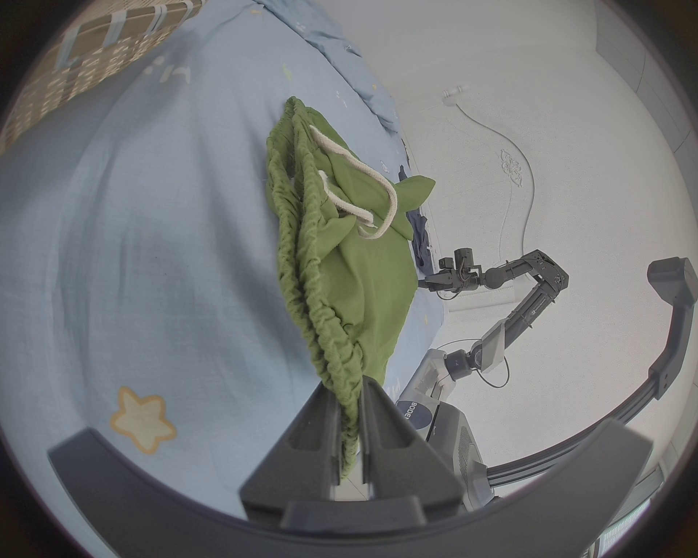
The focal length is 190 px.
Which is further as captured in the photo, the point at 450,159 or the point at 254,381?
the point at 450,159

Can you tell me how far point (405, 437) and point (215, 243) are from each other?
14.4 centimetres

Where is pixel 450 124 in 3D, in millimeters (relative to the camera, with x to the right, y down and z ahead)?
(620, -940, 858)

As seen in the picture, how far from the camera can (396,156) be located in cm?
73.4

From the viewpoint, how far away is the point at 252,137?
0.141 meters

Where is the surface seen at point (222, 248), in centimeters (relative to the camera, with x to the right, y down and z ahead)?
(-8.6, -2.1, 11.3)

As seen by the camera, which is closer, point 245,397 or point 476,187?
point 245,397

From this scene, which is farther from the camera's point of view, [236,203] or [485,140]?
[485,140]

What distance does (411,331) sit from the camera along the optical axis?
0.434 meters

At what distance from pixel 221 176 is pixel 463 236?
1.026m

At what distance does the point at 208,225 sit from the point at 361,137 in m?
0.444

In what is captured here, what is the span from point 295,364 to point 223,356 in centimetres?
6.0

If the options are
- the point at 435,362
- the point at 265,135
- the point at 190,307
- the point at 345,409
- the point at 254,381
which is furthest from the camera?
the point at 435,362

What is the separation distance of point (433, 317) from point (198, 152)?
2.462ft

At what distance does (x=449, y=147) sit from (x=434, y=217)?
447 millimetres

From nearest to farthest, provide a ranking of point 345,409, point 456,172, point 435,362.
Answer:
point 345,409 → point 435,362 → point 456,172

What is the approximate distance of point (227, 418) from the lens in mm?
89

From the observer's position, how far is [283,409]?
0.124m

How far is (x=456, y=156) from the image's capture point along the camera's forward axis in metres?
0.858

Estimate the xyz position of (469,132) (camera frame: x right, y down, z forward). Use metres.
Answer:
(0.699, -0.848, 0.800)

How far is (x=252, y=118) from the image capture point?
0.141m

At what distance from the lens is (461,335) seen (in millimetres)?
810

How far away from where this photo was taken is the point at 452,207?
2.928 ft
